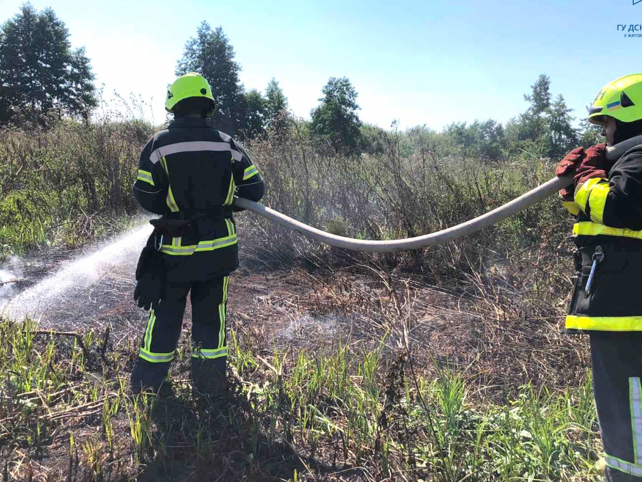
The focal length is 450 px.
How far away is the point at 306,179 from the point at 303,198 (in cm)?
24

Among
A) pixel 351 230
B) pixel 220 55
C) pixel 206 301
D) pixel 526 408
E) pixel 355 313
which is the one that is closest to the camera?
pixel 526 408

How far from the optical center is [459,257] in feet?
14.6

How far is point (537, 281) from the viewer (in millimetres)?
3780

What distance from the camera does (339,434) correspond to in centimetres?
235

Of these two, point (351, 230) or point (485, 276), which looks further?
point (351, 230)

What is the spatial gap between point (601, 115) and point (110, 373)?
3169mm

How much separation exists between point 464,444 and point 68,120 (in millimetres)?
8624

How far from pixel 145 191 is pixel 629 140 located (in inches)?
96.7

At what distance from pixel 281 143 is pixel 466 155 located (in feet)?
9.69

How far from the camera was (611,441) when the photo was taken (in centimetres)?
174

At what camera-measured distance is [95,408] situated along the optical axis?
101 inches

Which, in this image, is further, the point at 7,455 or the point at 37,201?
the point at 37,201

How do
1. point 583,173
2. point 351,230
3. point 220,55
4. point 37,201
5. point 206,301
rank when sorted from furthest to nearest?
point 220,55 → point 37,201 → point 351,230 → point 206,301 → point 583,173

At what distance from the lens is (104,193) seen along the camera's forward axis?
6.68m

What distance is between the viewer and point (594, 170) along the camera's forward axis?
184 centimetres

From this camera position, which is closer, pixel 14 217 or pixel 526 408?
pixel 526 408

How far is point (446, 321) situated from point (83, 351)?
2.67 m

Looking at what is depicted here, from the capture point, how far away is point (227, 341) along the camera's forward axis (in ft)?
11.2

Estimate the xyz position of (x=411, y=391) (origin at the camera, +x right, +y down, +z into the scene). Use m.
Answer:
(0.53, 0.89, 2.62)

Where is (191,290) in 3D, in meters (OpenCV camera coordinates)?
(-0.85, 0.32, 2.94)

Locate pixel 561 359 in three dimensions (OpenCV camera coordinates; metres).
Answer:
(1.60, 0.78, 2.93)

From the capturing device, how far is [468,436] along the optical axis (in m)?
2.21
